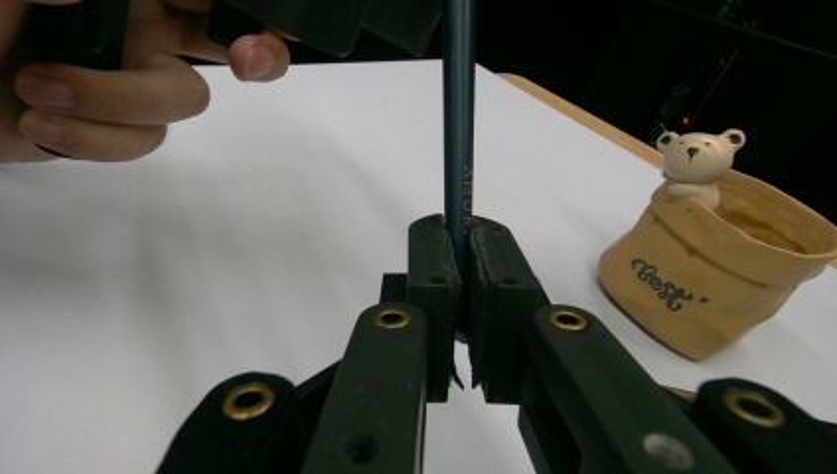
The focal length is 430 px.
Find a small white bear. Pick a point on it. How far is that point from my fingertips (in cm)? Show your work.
Where the fingertips would meet: pixel (451, 262), depth ≈ 11.2 cm
Small white bear: pixel (699, 153), depth ≈ 19.2 cm
Forward = object depth - fingertip depth = 19.2 - 11.2 = 8.0 cm
Right of the fingertips ≈ 11.8 cm
Down from the fingertips ≈ -4.4 cm
Total distance = sqrt(forward^2 + right^2 + down^2) = sqrt(8.0^2 + 11.8^2 + (-4.4)^2) = 14.9 cm
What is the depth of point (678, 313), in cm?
21.3
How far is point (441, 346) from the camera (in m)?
0.078
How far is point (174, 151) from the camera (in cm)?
29.6
